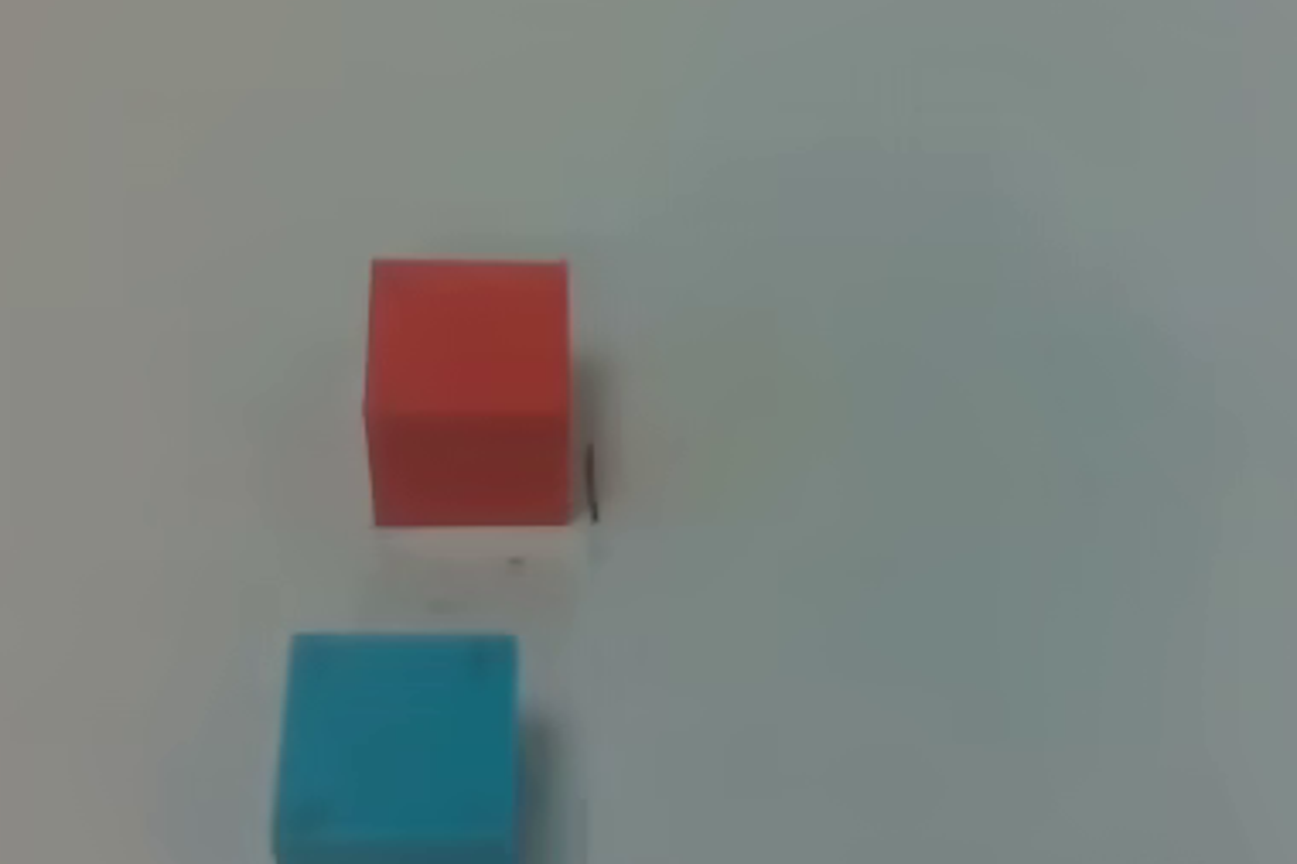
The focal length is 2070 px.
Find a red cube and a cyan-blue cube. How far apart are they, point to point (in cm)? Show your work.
Red cube: at (465, 377), depth: about 41.0 cm
Cyan-blue cube: at (397, 783), depth: about 35.7 cm
Gap across the image: about 7.2 cm
Depth gap = 41.0 - 35.7 = 5.3 cm
Straight-line distance = sqrt(gap across the image^2 + depth gap^2) = sqrt(7.2^2 + 5.3^2) = 8.9 cm
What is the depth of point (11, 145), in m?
0.494
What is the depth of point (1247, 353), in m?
0.492
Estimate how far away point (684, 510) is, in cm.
44.6
